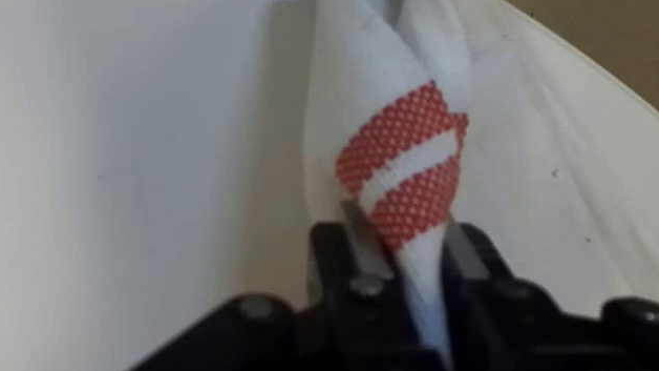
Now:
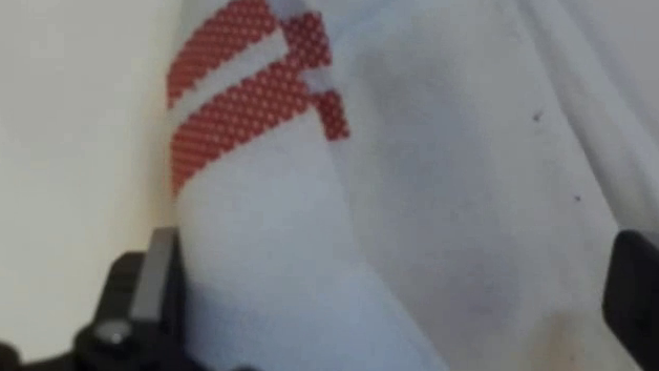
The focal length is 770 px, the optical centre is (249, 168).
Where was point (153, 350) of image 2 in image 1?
on the gripper
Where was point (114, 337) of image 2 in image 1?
on the gripper
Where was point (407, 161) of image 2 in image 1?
hidden
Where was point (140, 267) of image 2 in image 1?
on the gripper
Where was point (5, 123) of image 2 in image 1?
out of view
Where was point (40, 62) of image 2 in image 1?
out of view
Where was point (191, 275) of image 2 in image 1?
on the gripper
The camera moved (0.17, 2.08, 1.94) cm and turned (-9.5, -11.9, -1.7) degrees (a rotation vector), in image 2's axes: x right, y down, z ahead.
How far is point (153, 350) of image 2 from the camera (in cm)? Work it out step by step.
Same point in image 1: it moves with the camera, so can't triangulate
Estimated depth ≈ 11.2 cm
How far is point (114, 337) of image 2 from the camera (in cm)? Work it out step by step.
Same point in image 1: it moves with the camera, so can't triangulate
Estimated depth ≈ 11.2 cm
